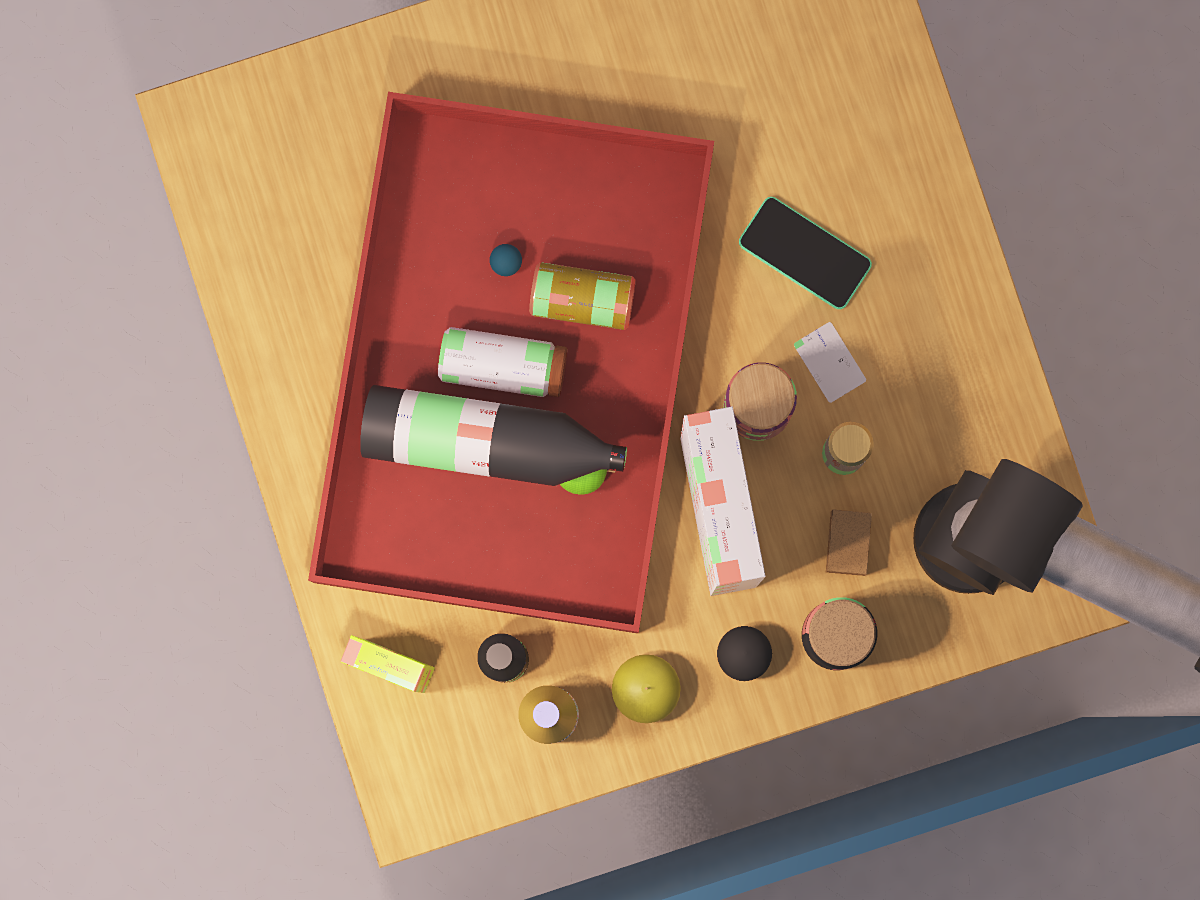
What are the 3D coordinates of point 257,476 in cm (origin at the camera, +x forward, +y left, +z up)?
(379.6, 41.9, -3.2)

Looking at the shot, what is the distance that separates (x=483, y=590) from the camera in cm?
377.7

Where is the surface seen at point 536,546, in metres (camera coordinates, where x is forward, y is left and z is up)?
(3.781, 0.077, -0.118)

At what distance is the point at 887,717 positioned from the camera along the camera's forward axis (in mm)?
4512

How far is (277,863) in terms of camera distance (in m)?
4.504

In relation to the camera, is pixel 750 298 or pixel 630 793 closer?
pixel 750 298

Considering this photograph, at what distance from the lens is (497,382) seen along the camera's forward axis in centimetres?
374.5

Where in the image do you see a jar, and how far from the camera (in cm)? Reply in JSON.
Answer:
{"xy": [761, 400], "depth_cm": 366.6}

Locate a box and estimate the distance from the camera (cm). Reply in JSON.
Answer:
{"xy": [848, 542], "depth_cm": 374.3}

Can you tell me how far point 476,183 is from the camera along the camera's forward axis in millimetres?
3821

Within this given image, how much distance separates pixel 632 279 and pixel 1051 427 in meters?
0.544

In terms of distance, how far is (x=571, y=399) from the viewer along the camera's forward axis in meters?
3.796

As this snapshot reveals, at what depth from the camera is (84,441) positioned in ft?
14.964

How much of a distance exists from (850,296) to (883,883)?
3.528 ft

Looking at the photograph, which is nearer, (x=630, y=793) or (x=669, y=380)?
(x=669, y=380)

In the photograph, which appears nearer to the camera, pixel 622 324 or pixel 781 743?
pixel 622 324

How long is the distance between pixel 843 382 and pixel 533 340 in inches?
15.12

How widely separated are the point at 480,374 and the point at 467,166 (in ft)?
0.893

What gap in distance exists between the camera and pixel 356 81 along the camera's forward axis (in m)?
3.837
